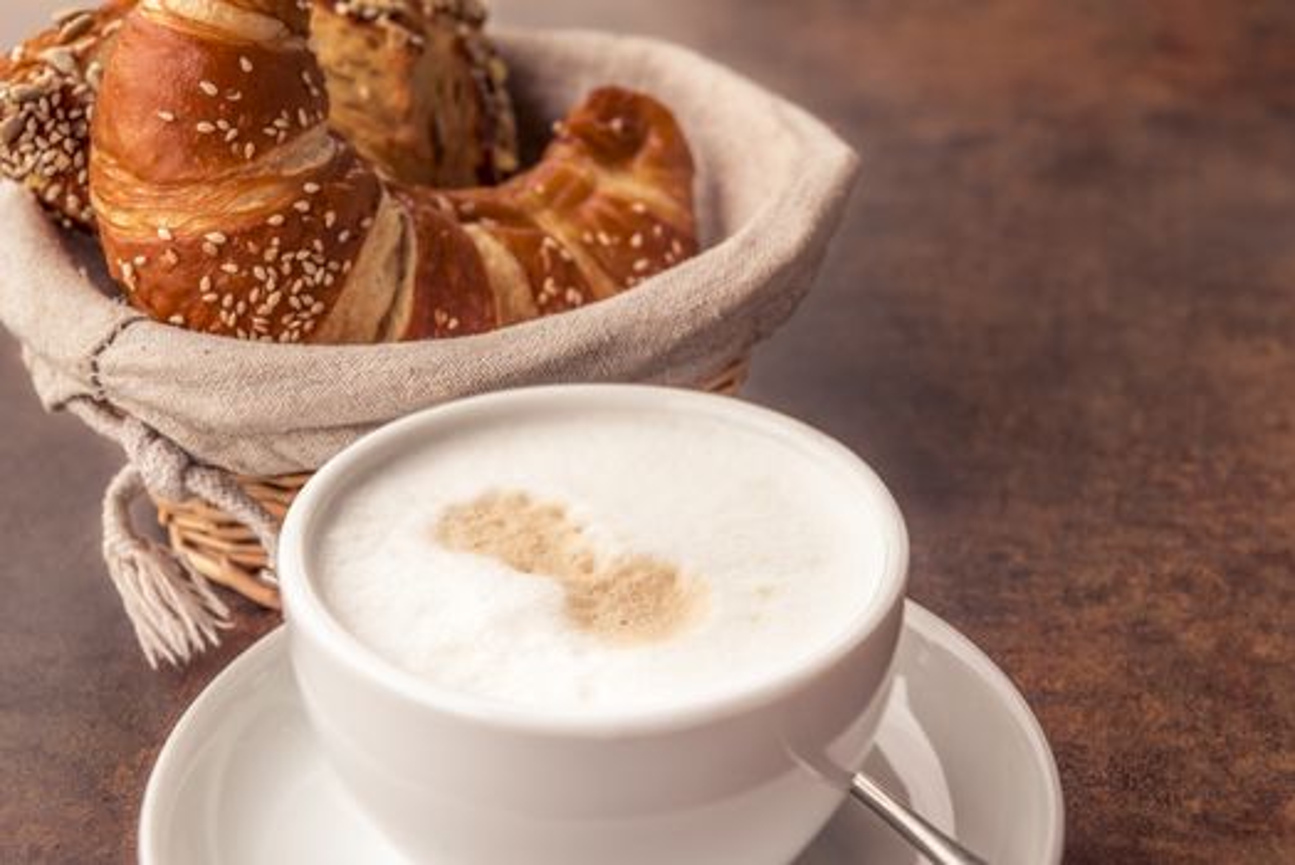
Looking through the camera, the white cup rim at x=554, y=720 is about forty-two centimetres away.
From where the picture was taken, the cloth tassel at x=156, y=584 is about fifty-seven centimetres away.
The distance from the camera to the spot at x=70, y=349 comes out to fifty-five centimetres.
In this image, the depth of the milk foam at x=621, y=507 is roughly forty-seven centimetres.
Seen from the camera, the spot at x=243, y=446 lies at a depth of fifty-five centimetres.
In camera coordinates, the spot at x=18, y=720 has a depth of fifty-five centimetres.
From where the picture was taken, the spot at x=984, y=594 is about fifty-eight centimetres away.
